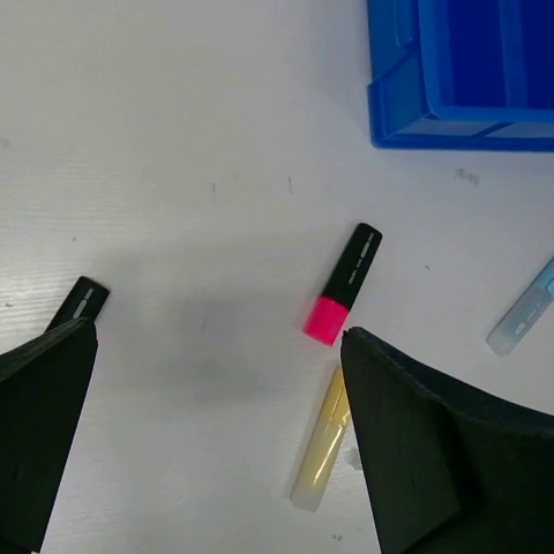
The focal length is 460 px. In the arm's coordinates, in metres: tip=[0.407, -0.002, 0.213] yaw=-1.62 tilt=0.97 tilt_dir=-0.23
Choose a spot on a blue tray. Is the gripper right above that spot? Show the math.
Blue tray: at (473, 74)
Going straight down, the gripper lands at: (160, 319)
Offset right in the image ≈ 0.257 m
Offset up in the image ≈ 0.208 m
Image right, in the arm's axes = (cos(yaw), sin(yaw)) = (cos(-1.62), sin(-1.62)) = (-0.049, -0.999)
Image up, in the arm's axes = (-sin(yaw), cos(yaw)) = (0.999, -0.049)
Move = offset right × image right + offset up × image up = 0.257 × (-0.049, -0.999) + 0.208 × (0.999, -0.049) = (0.195, -0.267) m
New position = tip + move = (0.407, -0.002) + (0.195, -0.267) = (0.602, -0.269) m
Length of the move = √(0.195² + (-0.267)²) = 0.331 m
Lined up (within 0.02 m)? 0.331 ≥ 0.02, so no
